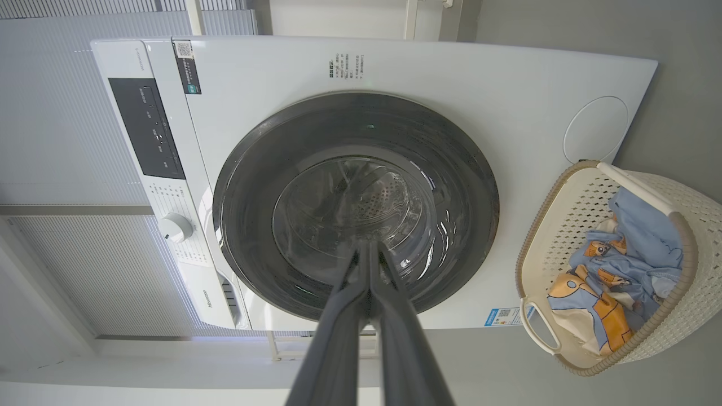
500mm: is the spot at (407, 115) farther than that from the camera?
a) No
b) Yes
a
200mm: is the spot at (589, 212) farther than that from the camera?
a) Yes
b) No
a
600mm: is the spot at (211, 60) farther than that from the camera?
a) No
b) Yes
a
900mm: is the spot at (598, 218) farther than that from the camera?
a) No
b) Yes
a
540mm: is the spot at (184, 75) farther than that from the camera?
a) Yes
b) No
b
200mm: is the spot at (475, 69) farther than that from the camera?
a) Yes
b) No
a
